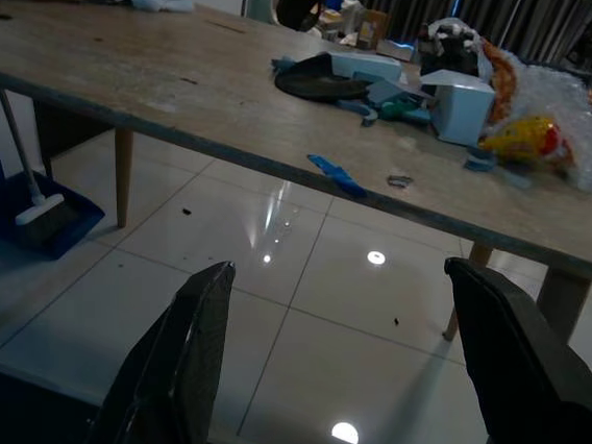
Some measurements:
Between point <362, 172> and point <280, 111>, the one more in the foreground is point <362, 172>.
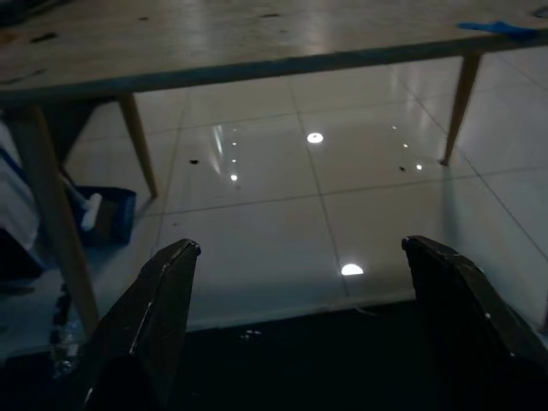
Between point <479, 282> and point <276, 73>, the one more in the foreground is point <479, 282>.
